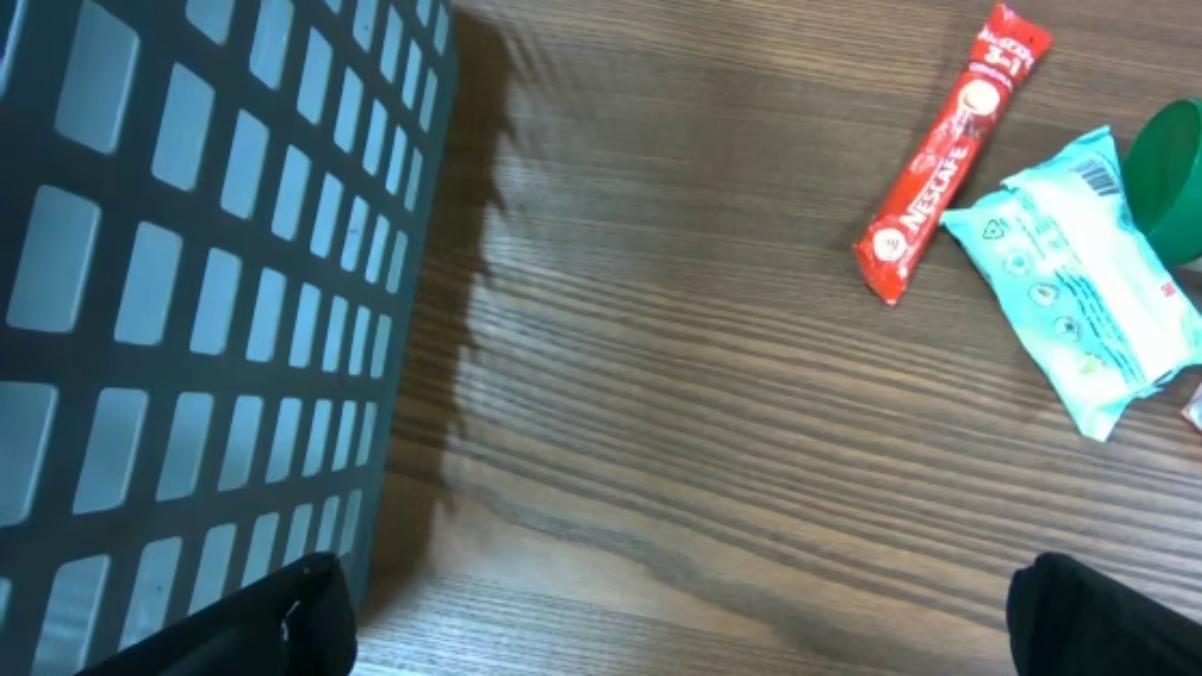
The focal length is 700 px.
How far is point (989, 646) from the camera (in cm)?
31.3
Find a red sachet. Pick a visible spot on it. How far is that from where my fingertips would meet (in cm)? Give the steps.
Where the fingertips would meet: pixel (683, 590), depth ≈ 9.5 cm
Red sachet: pixel (1013, 44), depth ≈ 33.3 cm
Ahead = object depth - fingertip depth = 33.3 - 9.5 = 23.8 cm
Right of the fingertips ≈ 15.6 cm
Down from the fingertips ≈ -17.7 cm
Total distance = √(ahead² + right² + down²) = √(23.8² + 15.6² + (-17.7)²) = 33.5 cm
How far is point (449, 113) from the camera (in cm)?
33.4
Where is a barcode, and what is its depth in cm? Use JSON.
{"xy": [1093, 171], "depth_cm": 30.1}
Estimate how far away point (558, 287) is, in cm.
34.2
